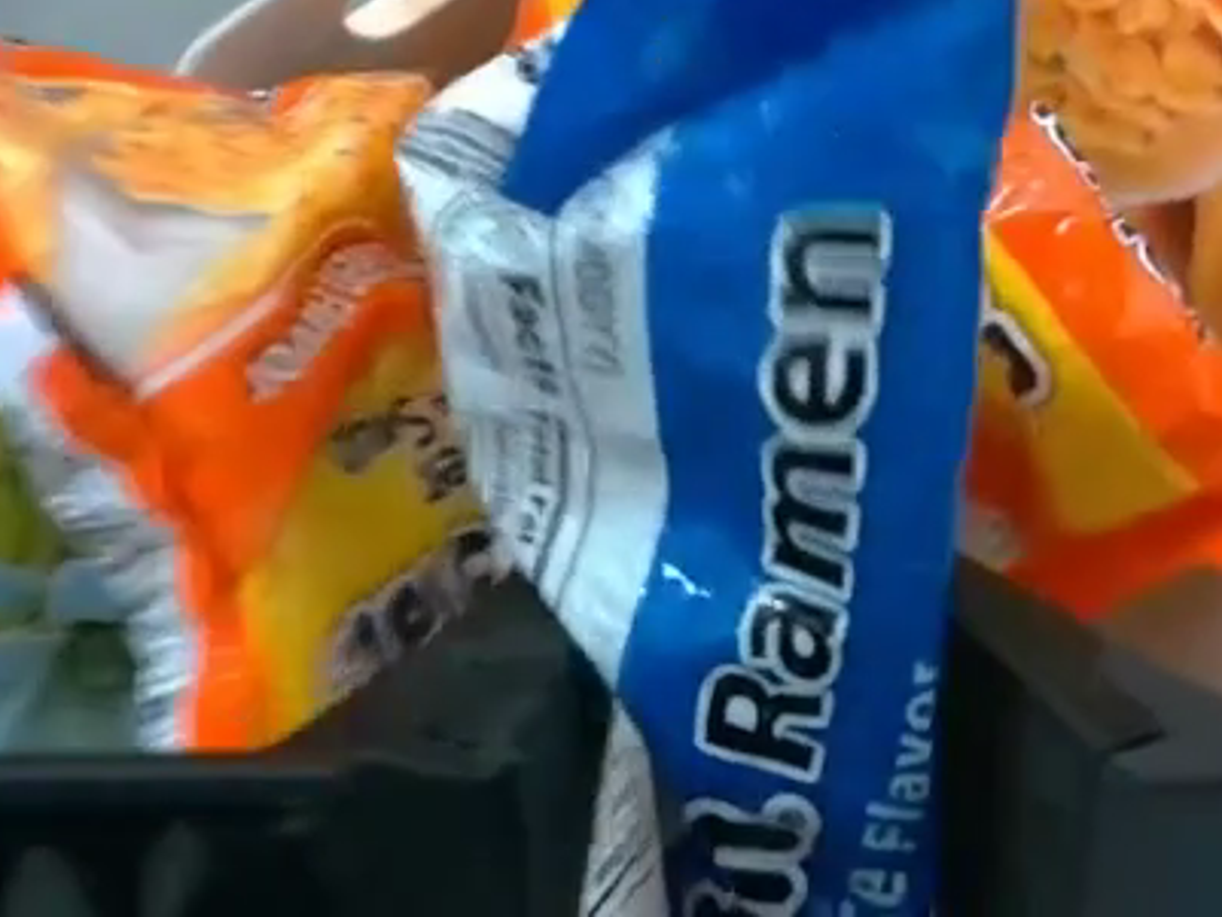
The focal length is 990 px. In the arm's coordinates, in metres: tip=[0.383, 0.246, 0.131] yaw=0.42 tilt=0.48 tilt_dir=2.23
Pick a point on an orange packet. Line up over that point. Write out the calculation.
Orange packet: pixel (153, 230)
Going straight down, the gripper lands at: (736, 549)
Gap right in the picture: about -0.063 m
Gap up in the picture: about 0.035 m
Picture right, in the arm's axes = (cos(yaw), sin(yaw)) = (cos(0.42), sin(0.42)) = (0.913, 0.408)
Picture up, in the arm's axes = (-sin(yaw), cos(yaw)) = (-0.408, 0.913)
Move = gap right * picture right + gap up * picture up = -0.063 * (0.913, 0.408) + 0.035 * (-0.408, 0.913) = (-0.072, 0.006) m
Goal = tip + move = (0.383, 0.246) + (-0.072, 0.006) = (0.311, 0.252) m
Length of the move = sqrt((-0.072)^2 + 0.006^2) = 0.072 m
Already lined up (within 0.02 m)? 0.072 >= 0.02, so no
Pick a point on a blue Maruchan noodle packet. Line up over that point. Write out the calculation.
Blue Maruchan noodle packet: pixel (702, 172)
Going straight down, the gripper lands at: (736, 549)
Gap right in the picture: about 0.000 m
Gap up in the picture: about 0.027 m
Picture right, in the arm's axes = (cos(yaw), sin(yaw)) = (cos(0.42), sin(0.42)) = (0.913, 0.408)
Picture up, in the arm's axes = (-sin(yaw), cos(yaw)) = (-0.408, 0.913)
Move = gap right * picture right + gap up * picture up = 0.000 * (0.913, 0.408) + 0.027 * (-0.408, 0.913) = (-0.011, 0.025) m
Goal = tip + move = (0.383, 0.246) + (-0.011, 0.025) = (0.372, 0.271) m
Length of the move = sqrt((-0.011)^2 + 0.025^2) = 0.027 m
Already lined up (within 0.02 m)? 0.027 >= 0.02, so no
